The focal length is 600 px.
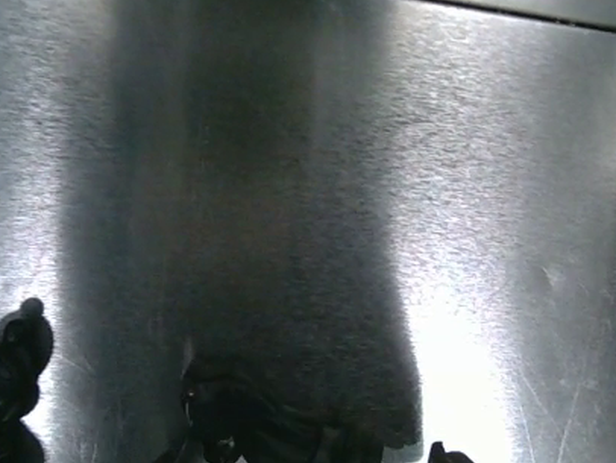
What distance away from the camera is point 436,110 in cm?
9.3

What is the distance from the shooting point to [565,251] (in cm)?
10.0

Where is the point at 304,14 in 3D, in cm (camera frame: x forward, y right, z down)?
(8.8, -0.1, -3.1)

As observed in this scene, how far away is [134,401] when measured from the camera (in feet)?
0.304

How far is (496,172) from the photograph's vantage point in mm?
96

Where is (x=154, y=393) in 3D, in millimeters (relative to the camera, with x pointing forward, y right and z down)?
(93, -24, 26)

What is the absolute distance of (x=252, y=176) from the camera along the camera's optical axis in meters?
0.091

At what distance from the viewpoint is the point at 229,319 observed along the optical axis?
9.3 cm

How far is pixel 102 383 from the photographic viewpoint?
92 mm

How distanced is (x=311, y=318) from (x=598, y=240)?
0.166 feet

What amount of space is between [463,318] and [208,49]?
0.058 metres

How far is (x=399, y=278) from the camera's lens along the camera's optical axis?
0.096 metres

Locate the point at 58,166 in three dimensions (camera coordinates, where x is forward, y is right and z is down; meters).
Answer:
(0.086, -0.036, -0.009)

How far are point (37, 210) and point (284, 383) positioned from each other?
0.151 feet

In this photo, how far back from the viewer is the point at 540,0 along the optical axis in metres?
0.093

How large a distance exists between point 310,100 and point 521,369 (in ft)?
0.191

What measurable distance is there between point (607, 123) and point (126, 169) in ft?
0.250

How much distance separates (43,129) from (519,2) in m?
0.073
